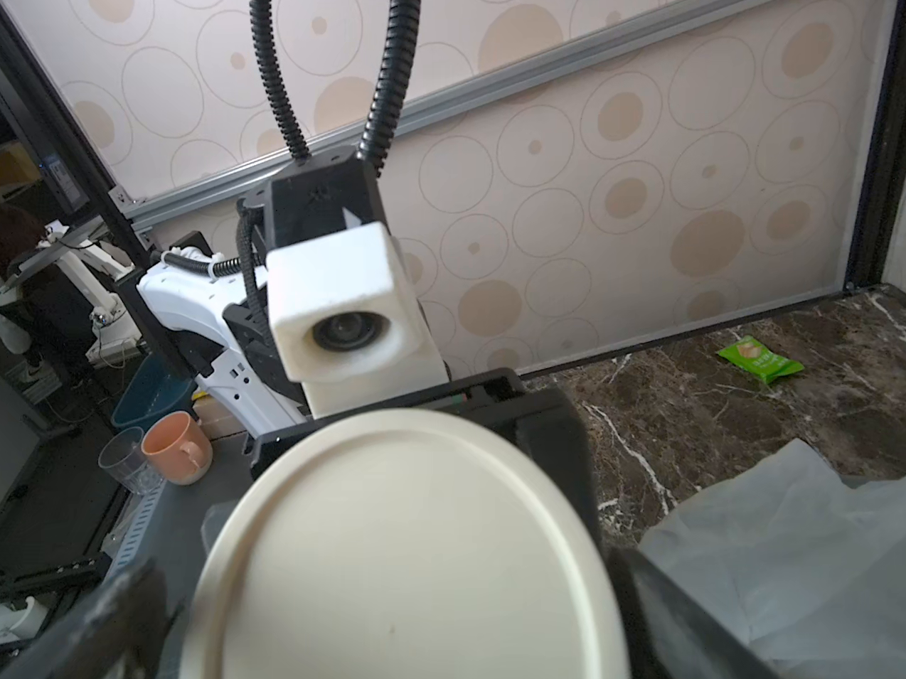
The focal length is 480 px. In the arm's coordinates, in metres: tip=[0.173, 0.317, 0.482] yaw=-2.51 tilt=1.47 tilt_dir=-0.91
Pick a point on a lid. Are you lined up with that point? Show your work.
Lid: at (407, 585)
Spot straight below the gripper: (387, 579)
Offset right in the image ≈ 0.007 m
Offset up in the image ≈ -0.008 m
Image right, in the arm's axes = (cos(yaw), sin(yaw)) = (cos(-2.51), sin(-2.51)) = (-0.807, -0.590)
Image up, in the arm's axes = (-sin(yaw), cos(yaw)) = (0.590, -0.807)
Move = offset right · image right + offset up · image up = 0.007 · (-0.807, -0.590) + (-0.008) · (0.590, -0.807) = (-0.010, 0.002) m
Target = tip + move = (0.173, 0.317) + (-0.010, 0.002) = (0.163, 0.319) m
Length of the move = √((-0.010)² + 0.002²) = 0.010 m
Lined up (within 0.02 m)? 0.010 < 0.02, so yes
